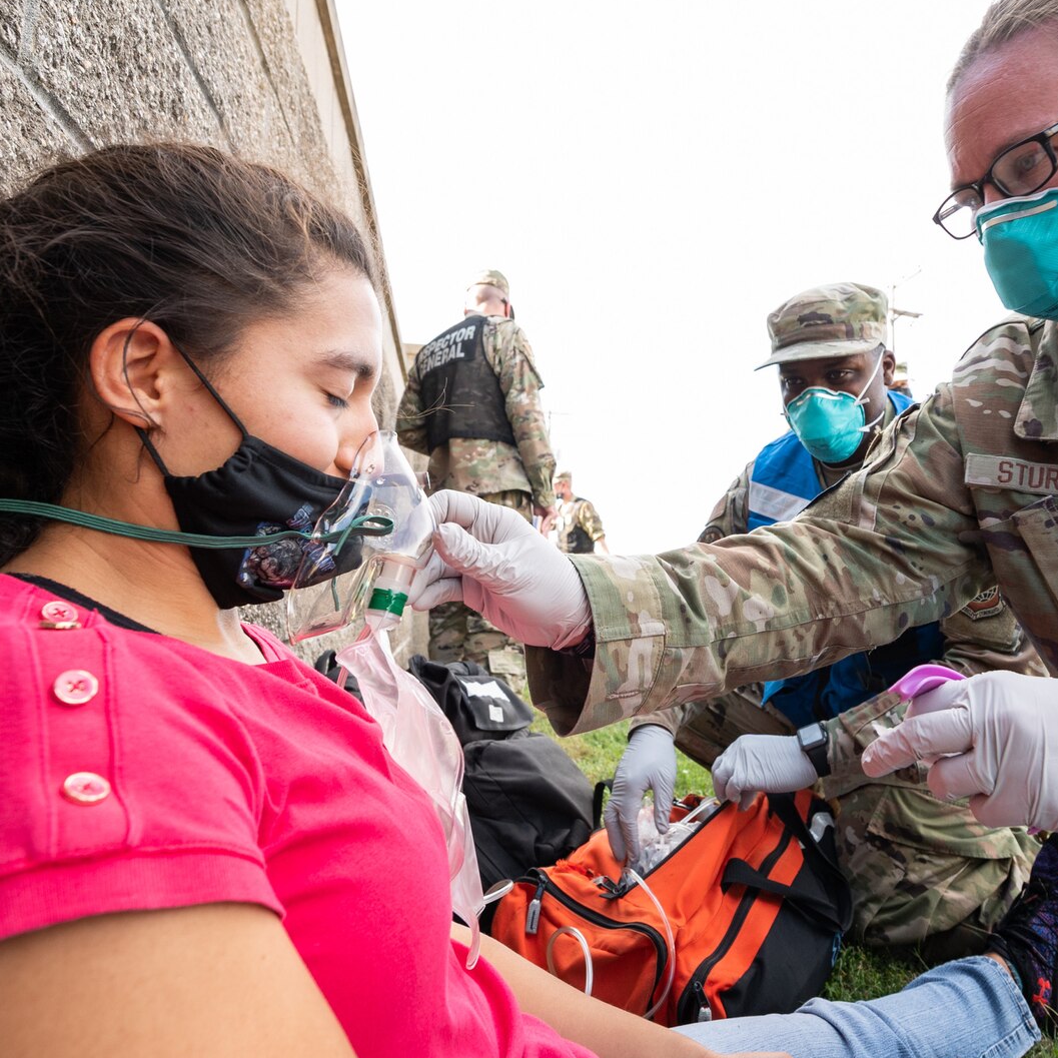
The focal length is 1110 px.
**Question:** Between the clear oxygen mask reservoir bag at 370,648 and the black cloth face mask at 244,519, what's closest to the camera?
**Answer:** The black cloth face mask.

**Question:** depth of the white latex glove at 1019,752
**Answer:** Approx. 60.1 cm.

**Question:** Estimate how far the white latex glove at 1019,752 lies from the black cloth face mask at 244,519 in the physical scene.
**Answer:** Approx. 42.0 cm.

